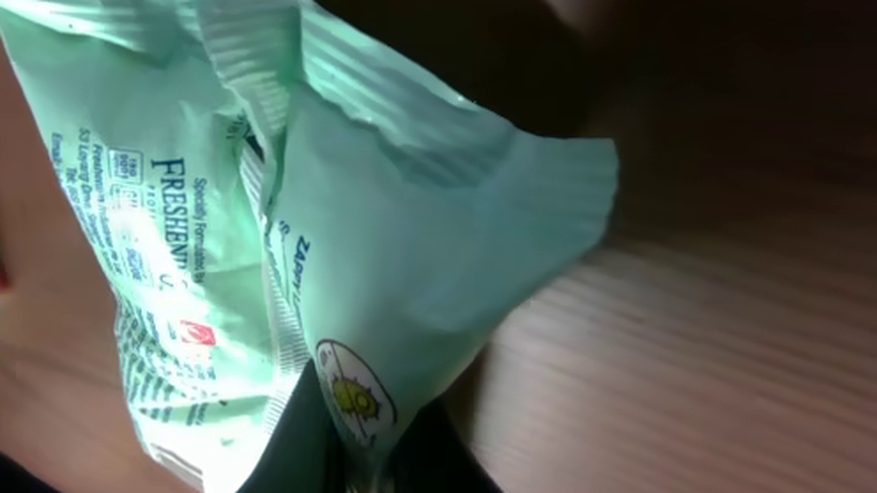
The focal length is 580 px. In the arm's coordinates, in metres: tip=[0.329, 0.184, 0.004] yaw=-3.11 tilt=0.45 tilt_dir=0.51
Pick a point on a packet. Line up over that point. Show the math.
Packet: pixel (324, 212)
Going straight down, the gripper lands at: (394, 321)
Gap right in the picture: about -0.002 m
Gap up in the picture: about 0.043 m
Picture right, in the arm's axes = (cos(yaw), sin(yaw)) = (cos(-3.11), sin(-3.11)) = (-1.000, -0.032)
Picture up, in the arm's axes = (-sin(yaw), cos(yaw)) = (0.032, -1.000)
Move = gap right * picture right + gap up * picture up = -0.002 * (-1.000, -0.032) + 0.043 * (0.032, -1.000) = (0.003, -0.043) m
Target = tip + move = (0.329, 0.184) + (0.003, -0.043) = (0.332, 0.141) m
Distance to move = sqrt(0.003^2 + (-0.043)^2) = 0.043 m
Already lined up (within 0.02 m)? 0.043 >= 0.02, so no
